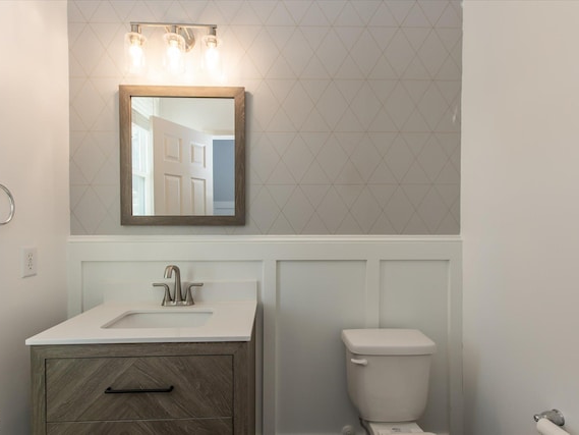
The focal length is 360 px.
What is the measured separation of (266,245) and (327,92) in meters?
0.78

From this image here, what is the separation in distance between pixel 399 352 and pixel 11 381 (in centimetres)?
146

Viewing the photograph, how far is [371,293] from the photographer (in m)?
1.70

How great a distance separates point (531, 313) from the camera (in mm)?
1304

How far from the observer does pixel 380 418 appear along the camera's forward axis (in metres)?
1.48

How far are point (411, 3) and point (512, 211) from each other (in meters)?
1.07

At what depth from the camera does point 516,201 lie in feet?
4.54

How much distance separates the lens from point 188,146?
1627mm

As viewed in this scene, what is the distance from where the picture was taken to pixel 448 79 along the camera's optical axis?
172 centimetres

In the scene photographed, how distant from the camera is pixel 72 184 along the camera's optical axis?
1.62 metres

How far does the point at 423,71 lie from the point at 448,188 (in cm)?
57

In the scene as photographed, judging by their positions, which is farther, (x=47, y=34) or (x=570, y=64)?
(x=47, y=34)

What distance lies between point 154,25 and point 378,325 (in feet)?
5.67

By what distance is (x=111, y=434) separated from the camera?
43.2 inches

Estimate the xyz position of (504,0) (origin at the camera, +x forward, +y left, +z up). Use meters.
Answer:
(1.45, -0.85, 0.86)

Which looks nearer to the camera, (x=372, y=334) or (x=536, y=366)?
(x=536, y=366)

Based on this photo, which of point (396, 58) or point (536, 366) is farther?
point (396, 58)

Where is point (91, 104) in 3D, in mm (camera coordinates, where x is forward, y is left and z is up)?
(1613, 917, 521)

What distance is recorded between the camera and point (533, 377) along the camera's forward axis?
4.25ft

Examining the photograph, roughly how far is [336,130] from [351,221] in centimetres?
44

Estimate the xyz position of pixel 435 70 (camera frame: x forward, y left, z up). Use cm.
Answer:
(171, -69, 70)
